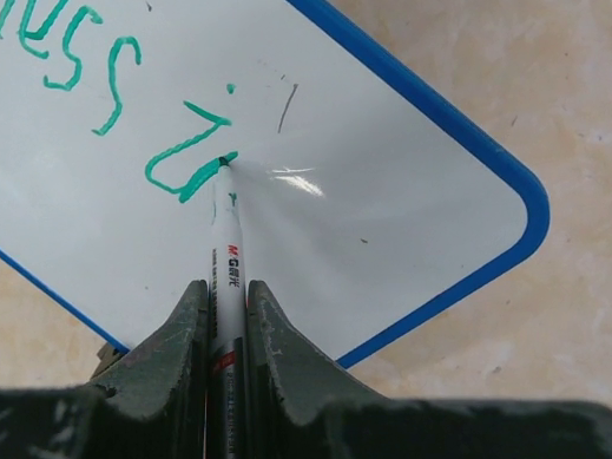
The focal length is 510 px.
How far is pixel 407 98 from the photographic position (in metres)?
0.15

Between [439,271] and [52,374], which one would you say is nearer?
[439,271]

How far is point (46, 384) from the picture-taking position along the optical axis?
0.30 metres

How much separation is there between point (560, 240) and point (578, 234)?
0.01 metres

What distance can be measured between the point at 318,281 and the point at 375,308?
23mm

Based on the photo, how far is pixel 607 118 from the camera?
1.105ft

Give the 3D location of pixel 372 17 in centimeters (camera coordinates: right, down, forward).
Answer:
(3.9, -12.6, 30.7)

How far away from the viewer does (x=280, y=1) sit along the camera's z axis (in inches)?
5.68

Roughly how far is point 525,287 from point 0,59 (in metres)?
0.32

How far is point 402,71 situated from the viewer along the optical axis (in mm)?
147

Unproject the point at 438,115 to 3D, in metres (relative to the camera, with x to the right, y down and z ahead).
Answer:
(0.037, -0.033, 0.150)

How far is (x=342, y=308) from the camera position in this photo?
0.663ft

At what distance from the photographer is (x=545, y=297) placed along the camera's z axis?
1.122ft

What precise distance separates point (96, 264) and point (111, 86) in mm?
94

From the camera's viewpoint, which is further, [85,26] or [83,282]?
[83,282]

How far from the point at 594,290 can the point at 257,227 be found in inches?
10.09

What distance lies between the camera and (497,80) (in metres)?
0.32

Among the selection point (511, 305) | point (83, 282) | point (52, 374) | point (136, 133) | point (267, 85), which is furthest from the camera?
point (511, 305)

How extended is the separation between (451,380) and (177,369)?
11.39 inches

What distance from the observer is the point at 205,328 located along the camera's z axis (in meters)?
0.10

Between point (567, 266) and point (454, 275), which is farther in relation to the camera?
point (567, 266)

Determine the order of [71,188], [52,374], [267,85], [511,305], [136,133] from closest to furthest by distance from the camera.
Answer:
[267,85] < [136,133] < [71,188] < [52,374] < [511,305]

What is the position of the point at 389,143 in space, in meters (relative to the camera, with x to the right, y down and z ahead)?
(0.025, -0.026, 0.160)
